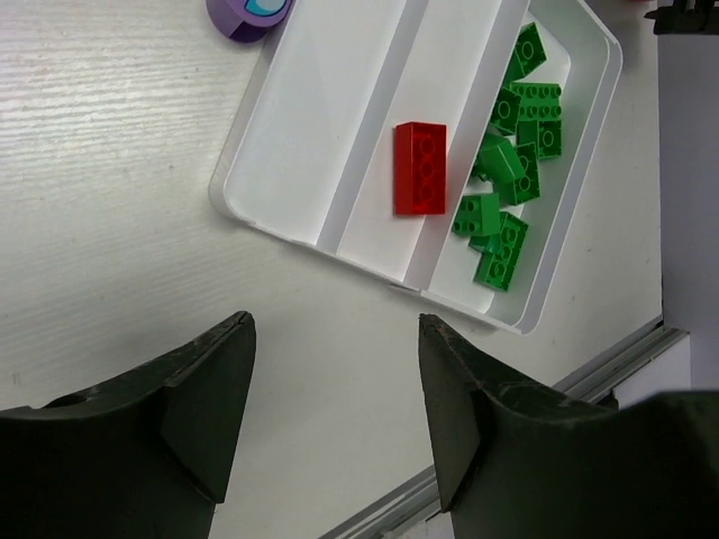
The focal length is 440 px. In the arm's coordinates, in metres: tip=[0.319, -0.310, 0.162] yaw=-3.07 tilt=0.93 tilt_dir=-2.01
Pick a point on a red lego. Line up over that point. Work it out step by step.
Red lego: pixel (420, 143)
Going straight down, the gripper lands at: (214, 278)
Error right in the picture ≈ 0.137 m
Error up in the picture ≈ 0.090 m
Picture right, in the arm's axes = (cos(yaw), sin(yaw)) = (cos(-3.07), sin(-3.07)) = (-0.997, -0.072)
Picture up, in the arm's axes = (-sin(yaw), cos(yaw)) = (0.072, -0.997)
Move = error right * picture right + error up * picture up = 0.137 * (-0.997, -0.072) + 0.090 * (0.072, -0.997) = (-0.130, -0.100) m
Goal = tip + move = (0.319, -0.310) + (-0.130, -0.100) = (0.189, -0.410) m
Length of the move = sqrt((-0.130)^2 + (-0.100)^2) = 0.164 m
Already lined up (within 0.02 m)? 0.164 >= 0.02, so no
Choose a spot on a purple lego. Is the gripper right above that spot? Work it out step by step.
Purple lego: pixel (243, 21)
Going straight down, the gripper lands at: (214, 278)
Error right in the picture ≈ 0.009 m
Error up in the picture ≈ 0.142 m
Picture right, in the arm's axes = (cos(yaw), sin(yaw)) = (cos(-3.07), sin(-3.07)) = (-0.997, -0.072)
Picture up, in the arm's axes = (-sin(yaw), cos(yaw)) = (0.072, -0.997)
Move = error right * picture right + error up * picture up = 0.009 * (-0.997, -0.072) + 0.142 * (0.072, -0.997) = (0.001, -0.142) m
Goal = tip + move = (0.319, -0.310) + (0.001, -0.142) = (0.320, -0.452) m
Length of the move = sqrt(0.001^2 + (-0.142)^2) = 0.142 m
Lined up (within 0.02 m)? 0.142 >= 0.02, so no
